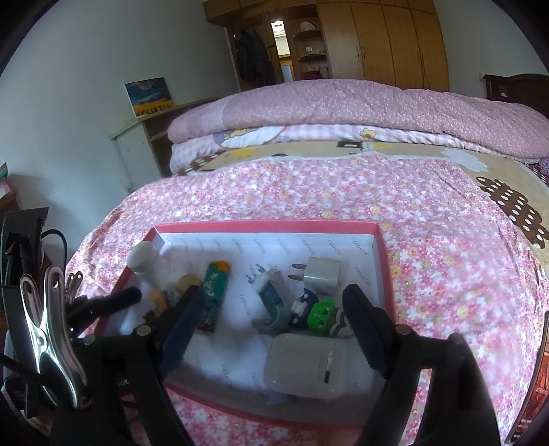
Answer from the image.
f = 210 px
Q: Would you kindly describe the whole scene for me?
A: A black gripper reaches over a shallow white box with a pink rim, which holds several small objects in white, green, tan and blue-grey. The box rests on a bed with a pink floral cover, and more patterned bedding is folded behind it. Wooden cupboards and open shelves stand at the back of the room.
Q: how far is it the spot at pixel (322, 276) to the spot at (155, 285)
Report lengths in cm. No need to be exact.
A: 18
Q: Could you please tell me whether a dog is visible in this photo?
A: No, there isn't one.
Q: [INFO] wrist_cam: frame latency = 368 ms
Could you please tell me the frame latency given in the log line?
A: The frame latency is 368 ms.
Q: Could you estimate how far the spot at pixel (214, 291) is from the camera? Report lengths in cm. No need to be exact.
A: 19
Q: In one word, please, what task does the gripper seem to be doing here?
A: Picking
